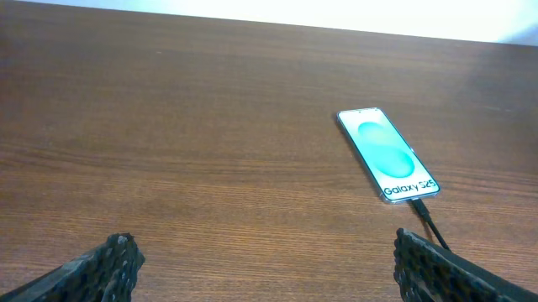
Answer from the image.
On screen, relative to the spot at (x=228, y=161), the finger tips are lower.
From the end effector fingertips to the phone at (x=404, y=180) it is 26.4 cm.
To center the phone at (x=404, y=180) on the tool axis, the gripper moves 15.4 cm to the right and 9.4 cm down.
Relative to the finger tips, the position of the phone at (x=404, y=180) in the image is higher.
